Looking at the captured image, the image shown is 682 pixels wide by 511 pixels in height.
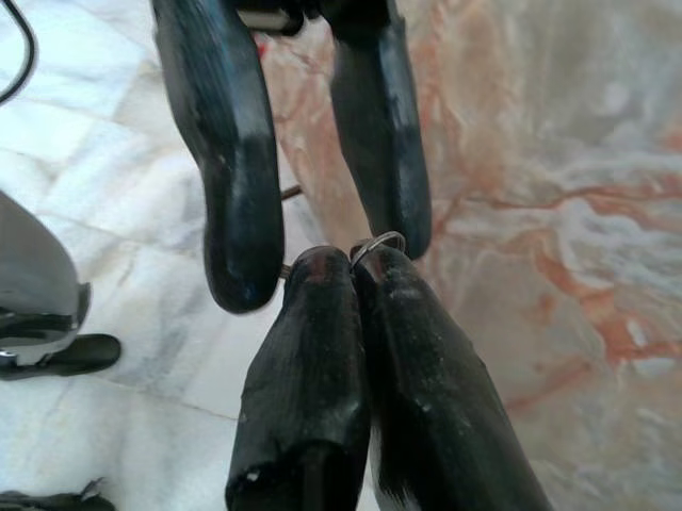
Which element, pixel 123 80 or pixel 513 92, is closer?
pixel 513 92

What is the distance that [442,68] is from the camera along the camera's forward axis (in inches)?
19.32

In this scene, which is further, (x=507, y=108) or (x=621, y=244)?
(x=507, y=108)

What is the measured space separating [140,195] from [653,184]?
3.022ft

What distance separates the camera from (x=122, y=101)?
102.7 centimetres

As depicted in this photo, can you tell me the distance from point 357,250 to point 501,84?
40.1 centimetres

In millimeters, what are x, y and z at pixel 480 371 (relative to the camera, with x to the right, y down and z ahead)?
(20, 18, 61)

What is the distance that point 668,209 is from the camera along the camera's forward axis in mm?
345

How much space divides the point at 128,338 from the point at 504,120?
74.5 centimetres

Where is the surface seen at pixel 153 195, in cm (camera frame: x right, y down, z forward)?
(-41.8, -11.5, 95.2)

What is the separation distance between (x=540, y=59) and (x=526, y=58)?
0.015 meters

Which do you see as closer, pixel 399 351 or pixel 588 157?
pixel 399 351

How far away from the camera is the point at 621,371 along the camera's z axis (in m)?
0.405

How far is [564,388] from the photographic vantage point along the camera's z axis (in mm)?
458

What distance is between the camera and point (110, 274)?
847mm

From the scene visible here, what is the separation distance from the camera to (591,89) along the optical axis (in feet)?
1.214

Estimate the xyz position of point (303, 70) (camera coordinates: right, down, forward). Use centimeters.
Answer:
(-6.3, -29.9, 72.2)

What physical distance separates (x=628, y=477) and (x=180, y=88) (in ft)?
1.757

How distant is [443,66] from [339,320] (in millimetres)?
494

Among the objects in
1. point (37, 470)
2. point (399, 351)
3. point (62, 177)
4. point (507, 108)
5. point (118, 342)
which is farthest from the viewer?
point (62, 177)

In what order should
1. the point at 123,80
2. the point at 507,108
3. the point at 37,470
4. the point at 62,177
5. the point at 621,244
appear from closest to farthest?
the point at 621,244
the point at 507,108
the point at 37,470
the point at 62,177
the point at 123,80

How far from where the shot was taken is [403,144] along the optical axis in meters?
0.120

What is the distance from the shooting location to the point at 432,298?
7.3cm
